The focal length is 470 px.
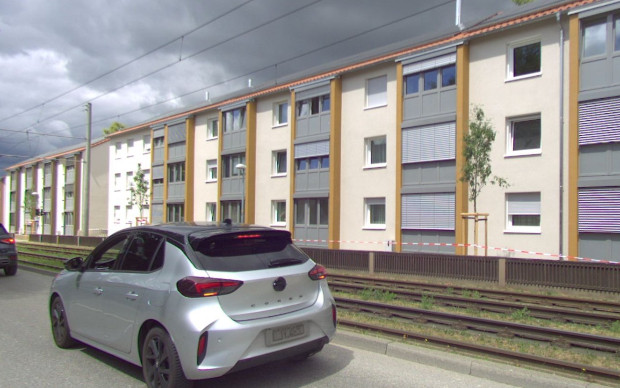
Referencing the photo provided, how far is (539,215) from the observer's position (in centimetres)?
1531

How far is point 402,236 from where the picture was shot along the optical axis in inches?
740

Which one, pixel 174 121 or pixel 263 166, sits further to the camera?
pixel 174 121

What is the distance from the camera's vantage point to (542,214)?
1510 centimetres

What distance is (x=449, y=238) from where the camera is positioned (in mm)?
17264

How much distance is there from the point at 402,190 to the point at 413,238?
198cm

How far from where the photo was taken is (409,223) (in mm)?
18440

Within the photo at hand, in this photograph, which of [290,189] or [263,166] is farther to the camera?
[263,166]

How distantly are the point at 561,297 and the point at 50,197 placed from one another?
54562mm

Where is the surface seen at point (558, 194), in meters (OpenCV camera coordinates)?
(8.22, 0.02, 14.74)

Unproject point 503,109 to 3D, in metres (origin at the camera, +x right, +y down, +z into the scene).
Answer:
(6.97, -2.97, 16.27)

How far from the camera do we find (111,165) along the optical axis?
137ft

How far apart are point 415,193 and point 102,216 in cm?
3879

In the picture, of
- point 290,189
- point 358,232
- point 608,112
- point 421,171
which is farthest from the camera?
point 290,189

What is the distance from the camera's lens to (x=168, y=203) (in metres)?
33.4

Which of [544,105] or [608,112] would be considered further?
[544,105]

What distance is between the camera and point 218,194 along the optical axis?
28.7 m

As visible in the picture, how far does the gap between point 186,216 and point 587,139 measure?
963 inches

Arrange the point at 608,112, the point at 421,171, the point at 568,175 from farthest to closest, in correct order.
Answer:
1. the point at 421,171
2. the point at 568,175
3. the point at 608,112

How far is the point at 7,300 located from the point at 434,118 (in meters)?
14.4

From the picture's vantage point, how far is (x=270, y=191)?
1018 inches

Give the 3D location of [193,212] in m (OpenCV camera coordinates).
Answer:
(-7.64, 1.18, 31.78)

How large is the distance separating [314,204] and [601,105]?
14320 millimetres
